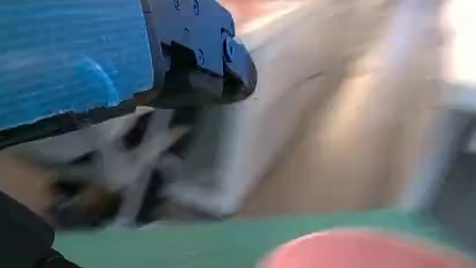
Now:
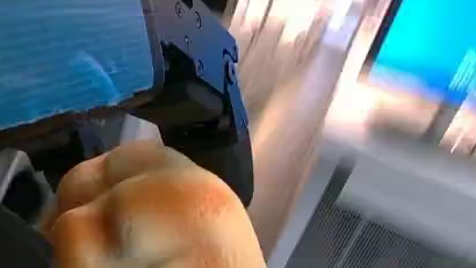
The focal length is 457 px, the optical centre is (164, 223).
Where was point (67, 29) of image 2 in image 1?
on the gripper
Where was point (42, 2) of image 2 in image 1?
on the gripper
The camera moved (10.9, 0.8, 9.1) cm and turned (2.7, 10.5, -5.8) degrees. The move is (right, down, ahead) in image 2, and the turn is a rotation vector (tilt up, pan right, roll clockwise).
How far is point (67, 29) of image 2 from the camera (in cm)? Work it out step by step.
Same point in image 1: it moves with the camera, so can't triangulate
Estimated depth ≈ 6.5 cm
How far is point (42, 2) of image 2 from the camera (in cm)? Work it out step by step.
Same point in image 1: it moves with the camera, so can't triangulate
Estimated depth ≈ 6.2 cm
